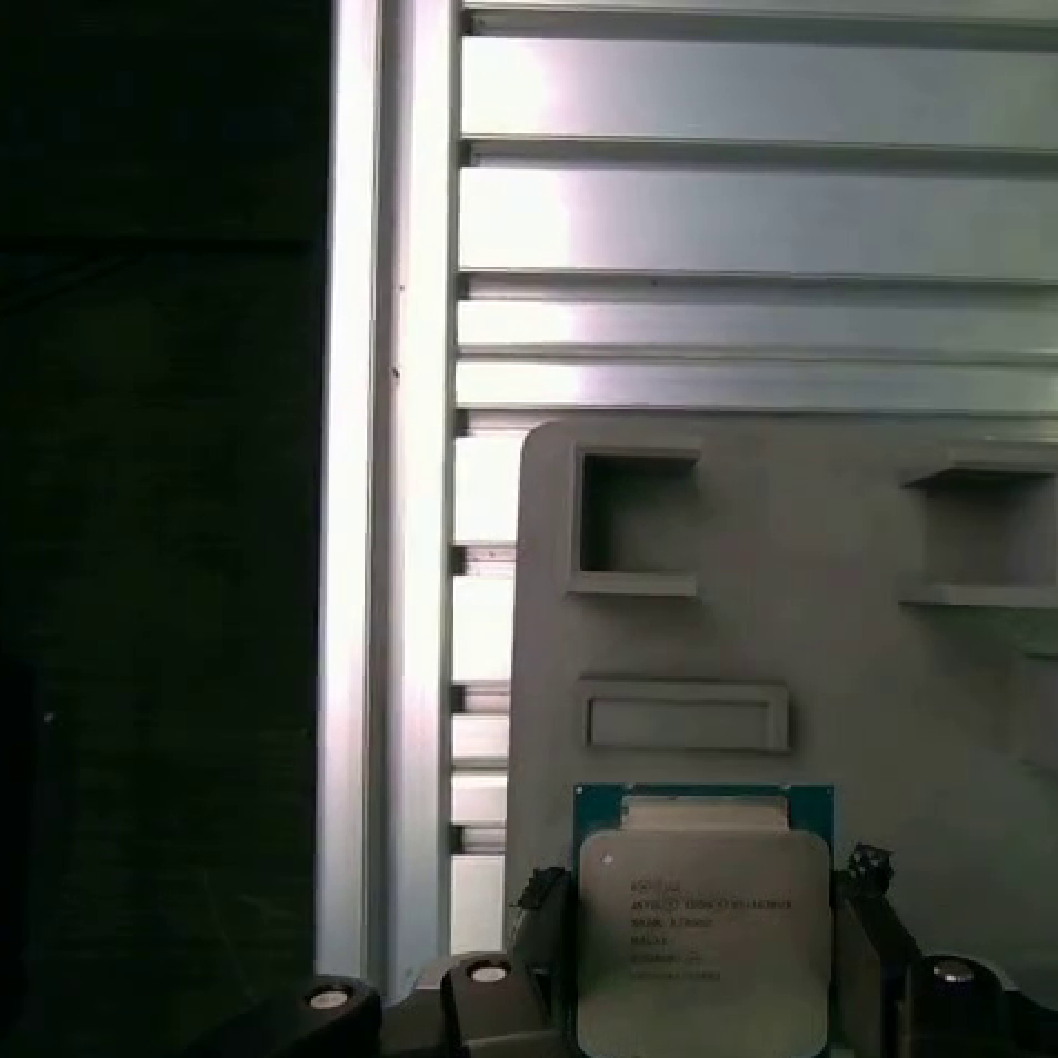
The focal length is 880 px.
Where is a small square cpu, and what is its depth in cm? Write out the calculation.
Pixel: (705, 894)
Edges: (579, 924), (830, 924)
Apparent size = 830 - 579 = 251 px
True size ≈ 4.2 cm
Distance = focal length * true size / apparent size = 880 * 4.2 / 251 = 14.7 cm
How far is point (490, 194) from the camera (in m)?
0.258
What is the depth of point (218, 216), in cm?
108.7
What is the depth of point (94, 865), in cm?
105.0
